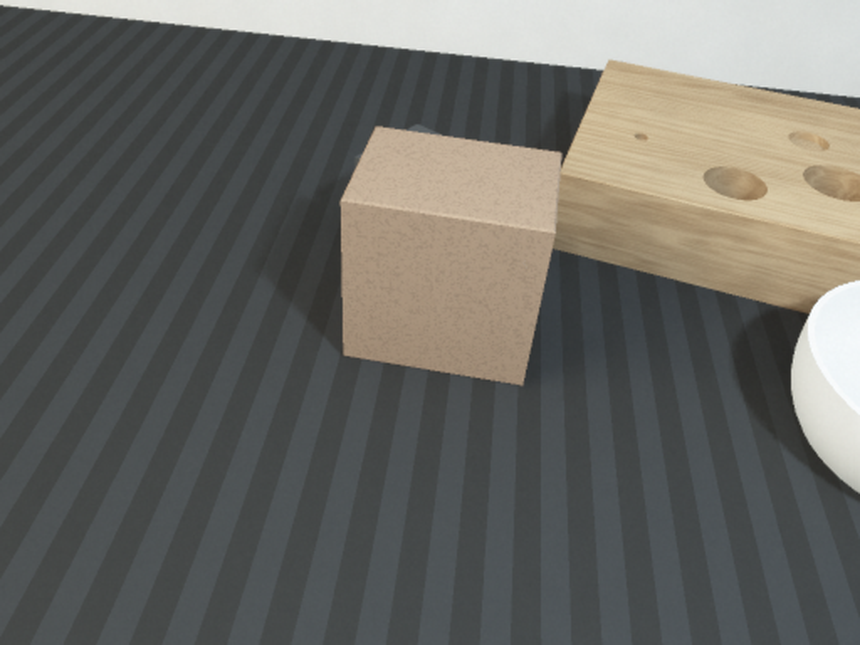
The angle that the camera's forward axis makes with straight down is 48°.
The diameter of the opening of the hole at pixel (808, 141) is 2.0 centimetres.
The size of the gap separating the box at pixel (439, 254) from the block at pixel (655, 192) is 4.4 centimetres.
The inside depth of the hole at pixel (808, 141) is 0.4 centimetres.
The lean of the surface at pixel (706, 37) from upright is 0°.
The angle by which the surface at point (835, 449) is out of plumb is 16°.
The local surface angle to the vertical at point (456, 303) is 0°.
